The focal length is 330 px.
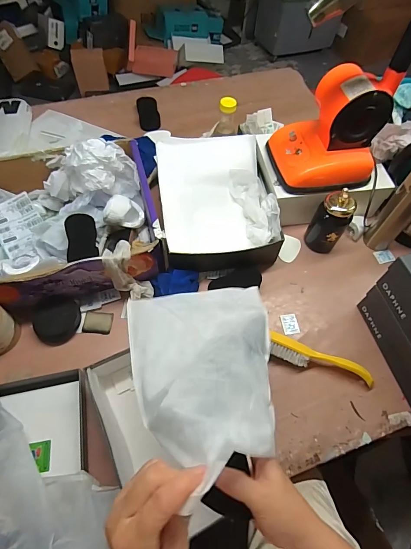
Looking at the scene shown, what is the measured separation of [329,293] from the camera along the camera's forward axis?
0.766 m

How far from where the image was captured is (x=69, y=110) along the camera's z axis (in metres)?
1.067

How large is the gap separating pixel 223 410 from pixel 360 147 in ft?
2.191

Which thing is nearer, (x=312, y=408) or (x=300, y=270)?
(x=312, y=408)

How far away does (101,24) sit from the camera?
2044 millimetres

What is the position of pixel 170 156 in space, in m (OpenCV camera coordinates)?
(-0.087, -0.293, 0.814)

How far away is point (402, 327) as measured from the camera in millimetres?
613

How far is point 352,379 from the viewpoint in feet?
2.180

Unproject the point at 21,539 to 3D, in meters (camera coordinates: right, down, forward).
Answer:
(-0.258, 0.370, 0.459)

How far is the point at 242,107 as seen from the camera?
3.747ft

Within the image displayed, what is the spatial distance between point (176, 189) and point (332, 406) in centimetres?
58.7

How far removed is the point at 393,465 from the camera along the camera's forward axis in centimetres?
101.6

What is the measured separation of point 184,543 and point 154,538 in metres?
0.034

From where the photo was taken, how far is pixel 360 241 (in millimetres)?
839

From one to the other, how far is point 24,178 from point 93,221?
254 millimetres

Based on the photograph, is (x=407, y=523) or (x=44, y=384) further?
(x=407, y=523)

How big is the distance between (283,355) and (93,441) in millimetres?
387

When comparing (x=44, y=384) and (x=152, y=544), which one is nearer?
(x=152, y=544)

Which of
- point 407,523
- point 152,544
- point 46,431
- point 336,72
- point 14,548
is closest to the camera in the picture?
point 152,544

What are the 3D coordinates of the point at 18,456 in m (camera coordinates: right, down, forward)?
(-0.295, 0.287, 0.518)

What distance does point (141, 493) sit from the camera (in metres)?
0.250

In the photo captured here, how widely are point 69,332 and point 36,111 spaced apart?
794 millimetres

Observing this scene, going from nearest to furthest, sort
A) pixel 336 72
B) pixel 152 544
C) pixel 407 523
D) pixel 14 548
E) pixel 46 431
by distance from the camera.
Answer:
pixel 152 544 < pixel 14 548 < pixel 46 431 < pixel 336 72 < pixel 407 523
